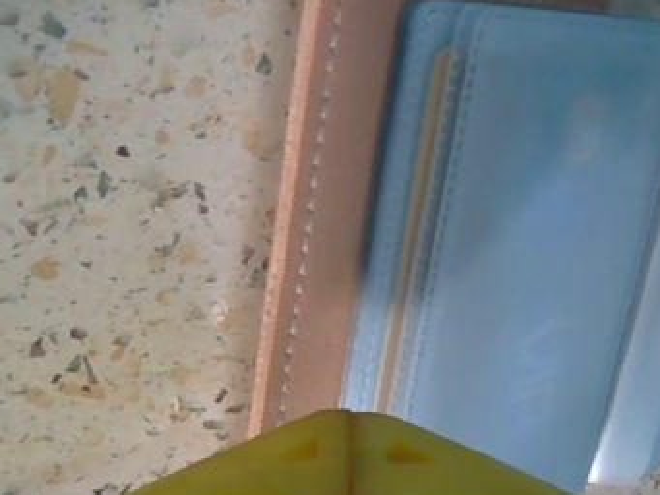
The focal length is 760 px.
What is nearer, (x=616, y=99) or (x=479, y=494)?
(x=479, y=494)

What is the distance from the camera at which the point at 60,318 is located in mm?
89

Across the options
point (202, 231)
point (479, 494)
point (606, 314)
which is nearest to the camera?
point (479, 494)

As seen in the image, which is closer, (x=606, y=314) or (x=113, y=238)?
(x=113, y=238)

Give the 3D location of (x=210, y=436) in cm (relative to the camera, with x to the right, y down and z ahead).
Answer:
(-1.7, 2.6, 10.9)

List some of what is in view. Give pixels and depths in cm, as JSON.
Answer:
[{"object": "table", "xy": [12, 103], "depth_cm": 7.7}]

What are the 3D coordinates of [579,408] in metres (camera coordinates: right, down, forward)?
(0.046, 0.030, 0.141)

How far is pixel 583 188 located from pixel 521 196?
14mm

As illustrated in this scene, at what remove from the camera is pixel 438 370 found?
11.6 cm

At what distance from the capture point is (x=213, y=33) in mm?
87

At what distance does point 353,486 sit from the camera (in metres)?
0.074

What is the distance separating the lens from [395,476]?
76 mm

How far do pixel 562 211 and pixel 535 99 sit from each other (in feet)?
0.070

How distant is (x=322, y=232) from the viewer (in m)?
0.100

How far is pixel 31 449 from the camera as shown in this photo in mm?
93

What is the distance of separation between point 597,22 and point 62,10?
7.4 centimetres

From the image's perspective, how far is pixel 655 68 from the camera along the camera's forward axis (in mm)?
118

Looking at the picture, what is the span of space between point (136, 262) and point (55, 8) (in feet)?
0.102
